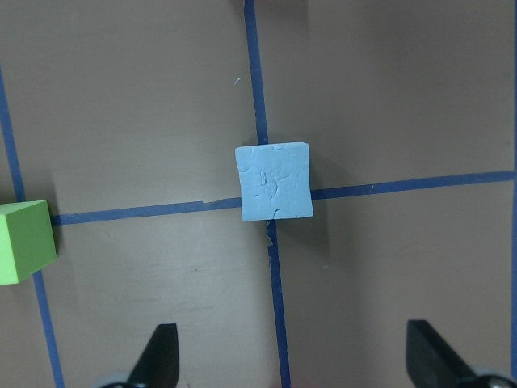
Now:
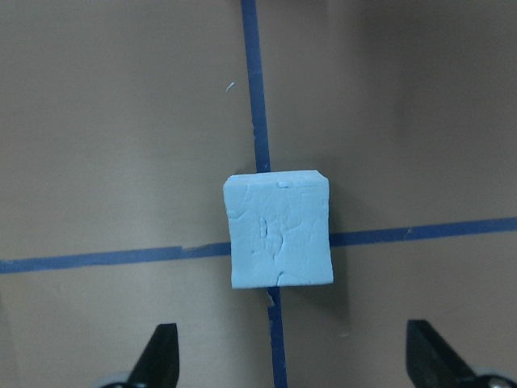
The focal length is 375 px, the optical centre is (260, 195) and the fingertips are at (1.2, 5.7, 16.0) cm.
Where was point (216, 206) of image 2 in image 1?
[228, 170]
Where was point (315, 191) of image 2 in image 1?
[299, 152]
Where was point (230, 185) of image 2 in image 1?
[240, 149]
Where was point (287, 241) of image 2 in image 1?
[280, 187]
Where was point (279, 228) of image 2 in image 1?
[274, 178]
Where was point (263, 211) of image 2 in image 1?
[263, 166]
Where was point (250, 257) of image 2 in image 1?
[254, 199]
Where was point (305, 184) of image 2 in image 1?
[292, 147]
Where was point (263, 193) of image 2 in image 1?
[263, 154]
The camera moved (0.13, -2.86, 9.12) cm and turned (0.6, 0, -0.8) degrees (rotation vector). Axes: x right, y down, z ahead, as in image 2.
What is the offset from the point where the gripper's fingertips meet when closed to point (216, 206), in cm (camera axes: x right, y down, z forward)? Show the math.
Match in image 1: (228, 170)
Lens distortion: small
Corrected for the turn = (228, 170) rotated by (-0.6, 0, 0.8) degrees = (228, 173)
Disparity in y = 173 - 206 = -33 px
Pixels from centre = 173 - 195 = -22 px
Depth = (focal length * move down - pixels from centre * move ahead) / disparity = (375 * (-2.86) - (-22) * 9.12) / (-33) = (-1072.5 - (-200.64)) / (-33) = -871.86 / (-33) = 26.4 cm
Right of the camera = (x - centre x) * depth / focal length = (216 - 260) * 26.4 / 375 = -3.1 cm
Down from the camera = (y - centre y) * depth / focal length = (206 - 195) * 26.4 / 375 = 0.8 cm
Offset = (right, down, depth) - fingertips = (-3.1, 0.8, 26.4) - (1.2, 5.7, 16.0) = (-4.3, -4.9, 10.4) cm
Would closing now pinch that exact spot? no
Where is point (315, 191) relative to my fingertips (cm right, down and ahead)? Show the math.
Match in image 1: (299, 152)
Lens distortion: small
Corrected for the turn = (299, 152) rotated by (-0.6, 0, 0.8) degrees = (300, 157)
Disparity in y = 157 - 191 = -34 px
Pixels from centre = 157 - 195 = -38 px
Depth = (focal length * move down - pixels from centre * move ahead) / disparity = (375 * (-2.86) - (-38) * 9.12) / (-34) = (-1072.5 - (-346.56)) / (-34) = -725.94 / (-34) = 21.4 cm
Right of the camera = (x - centre x) * depth / focal length = (315 - 260) * 21.4 / 375 = 3.1 cm
Down from the camera = (y - centre y) * depth / focal length = (191 - 195) * 21.4 / 375 = -0.2 cm
Offset = (right, down, depth) - fingertips = (3.1, -0.2, 21.4) - (1.2, 5.7, 16.0) = (1.9, -5.9, 5.4) cm
Would closing now pinch that exact spot? no
